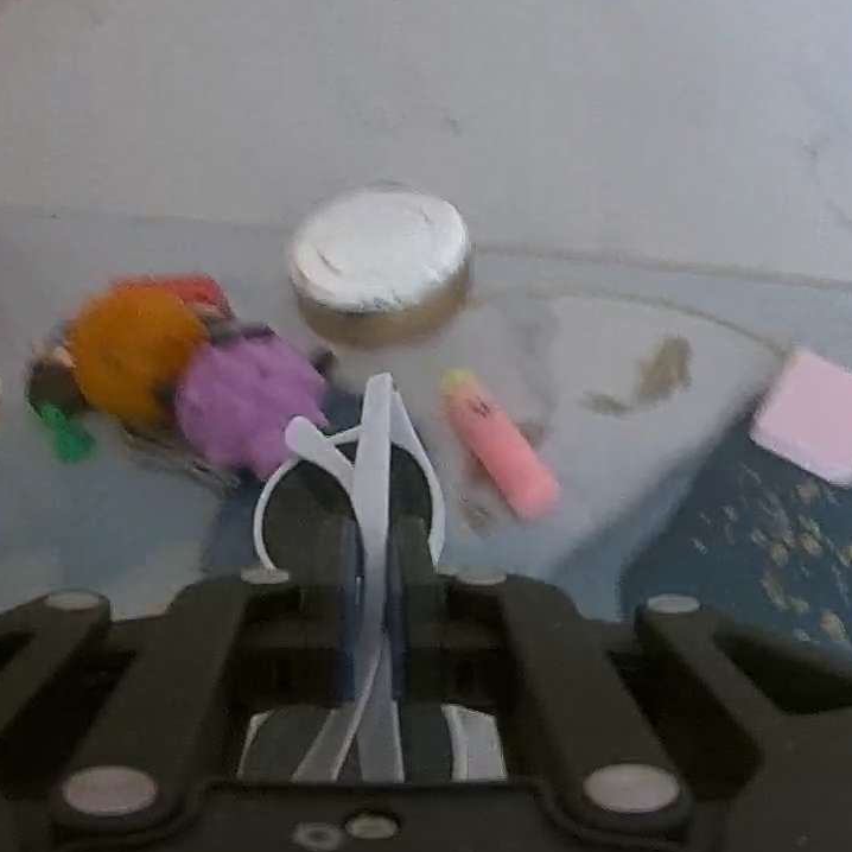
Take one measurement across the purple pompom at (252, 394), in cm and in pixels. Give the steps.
Actual span ≈ 5.0 cm
Edge pixels: (195, 447), (299, 352)
Span in pixels = √((299 - 195)² + (447 - 352)²) = 141 px
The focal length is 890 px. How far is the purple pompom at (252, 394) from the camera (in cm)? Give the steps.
Distance = focal length × actual span / span in pixels = 890 × 5.0 / 141 = 31.6 cm
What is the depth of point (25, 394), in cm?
37.5
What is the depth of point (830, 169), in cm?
38.8
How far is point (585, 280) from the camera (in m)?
0.364
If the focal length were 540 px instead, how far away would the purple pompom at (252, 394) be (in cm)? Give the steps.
Distance = focal length × actual span / span in pixels = 540 × 5.0 / 141 = 19.1 cm
